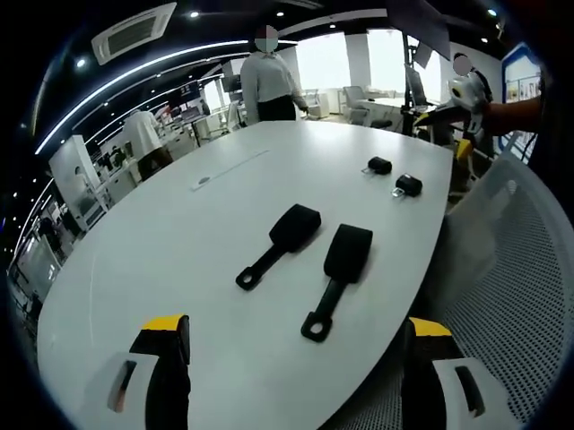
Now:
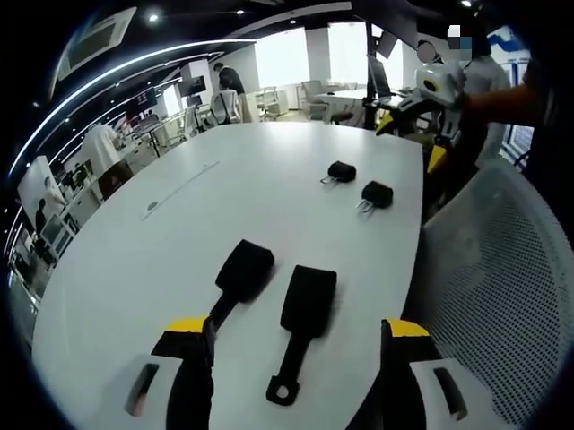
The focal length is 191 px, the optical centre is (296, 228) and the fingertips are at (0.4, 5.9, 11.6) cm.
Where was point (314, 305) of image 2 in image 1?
[353, 254]
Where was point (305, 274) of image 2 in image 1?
[347, 231]
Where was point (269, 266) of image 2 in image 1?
[316, 227]
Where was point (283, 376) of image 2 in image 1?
[319, 314]
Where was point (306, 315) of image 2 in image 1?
[346, 261]
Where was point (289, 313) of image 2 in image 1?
[331, 259]
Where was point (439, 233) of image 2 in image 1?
[457, 219]
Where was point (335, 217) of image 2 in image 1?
[372, 200]
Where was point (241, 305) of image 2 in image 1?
[289, 254]
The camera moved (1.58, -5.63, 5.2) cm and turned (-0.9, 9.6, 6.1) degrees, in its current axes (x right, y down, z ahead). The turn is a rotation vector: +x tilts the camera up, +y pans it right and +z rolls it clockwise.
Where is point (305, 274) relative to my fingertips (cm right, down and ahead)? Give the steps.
Same point in image 1: (347, 231)
Lens distortion: small
Corrected for the turn = (347, 231) rotated by (0.9, -9.6, -6.1) degrees = (314, 224)
Shift in y = 224 − 274 = -50 px
Pixels from centre = 224 − 228 = -4 px
Depth = (focal length × move down − pixels from centre × move ahead) / shift = (191 × (-5.63) − (-4) × 5.2) / (-50) = (-1075.33 − (-20.8)) / (-50) = -1054.53 / (-50) = 21.1 cm
Right of the camera = (x − centre x) × depth / focal length = (305 − 296) × 21.1 / 191 = 1.0 cm
Down from the camera = (y − centre y) × depth / focal length = (274 − 228) × 21.1 / 191 = 5.1 cm
Offset = (right, down, depth) − fingertips = (1.0, 5.1, 21.1) − (0.4, 5.9, 11.6) = (0.6, -0.8, 9.5) cm
Is that point where the fingertips would close? no
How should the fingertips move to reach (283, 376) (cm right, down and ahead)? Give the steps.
Same point in image 1: (319, 314)
Lens distortion: too large to triangulate
Depth ≈ 15.1 cm
Right of the camera ≈ -1.3 cm
Down from the camera ≈ 15.1 cm
Offset = (right, down, depth) − fingertips = (-1.3, 15.1, 15.1) − (0.4, 5.9, 11.6) = (-1.7, 9.2, 3.5) cm
Is that point where the fingertips would close? no
